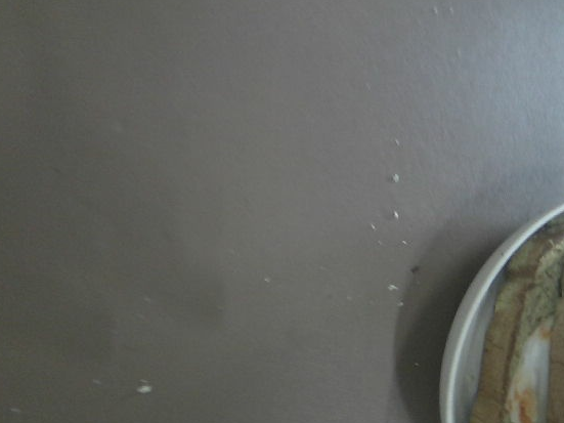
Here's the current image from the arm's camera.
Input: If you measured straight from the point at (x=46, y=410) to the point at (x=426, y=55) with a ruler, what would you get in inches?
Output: 9.7 inches
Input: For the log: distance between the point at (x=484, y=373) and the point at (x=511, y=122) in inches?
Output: 5.8 inches
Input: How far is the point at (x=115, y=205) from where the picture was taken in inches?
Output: 8.1 inches
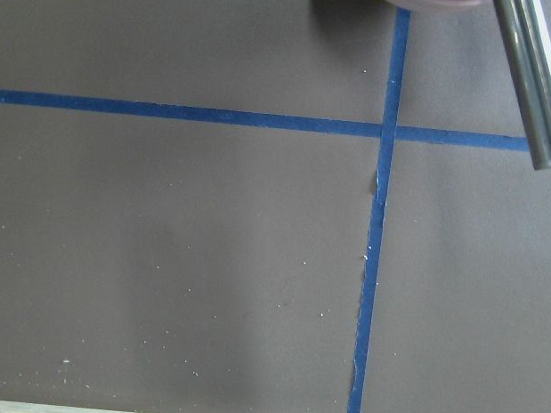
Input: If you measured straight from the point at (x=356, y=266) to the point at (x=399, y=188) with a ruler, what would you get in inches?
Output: 2.6 inches
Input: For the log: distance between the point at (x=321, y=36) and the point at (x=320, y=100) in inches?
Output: 1.8 inches
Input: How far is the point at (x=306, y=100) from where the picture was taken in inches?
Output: 11.8 inches
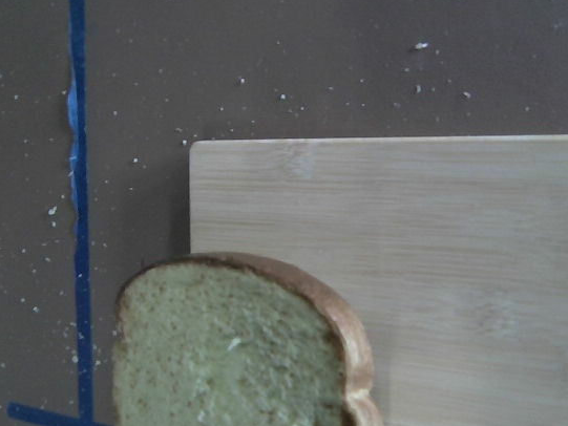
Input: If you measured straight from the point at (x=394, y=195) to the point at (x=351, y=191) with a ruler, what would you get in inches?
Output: 0.7 inches
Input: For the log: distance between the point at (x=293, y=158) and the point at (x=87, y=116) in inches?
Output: 4.8 inches
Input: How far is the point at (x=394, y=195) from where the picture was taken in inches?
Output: 7.3 inches
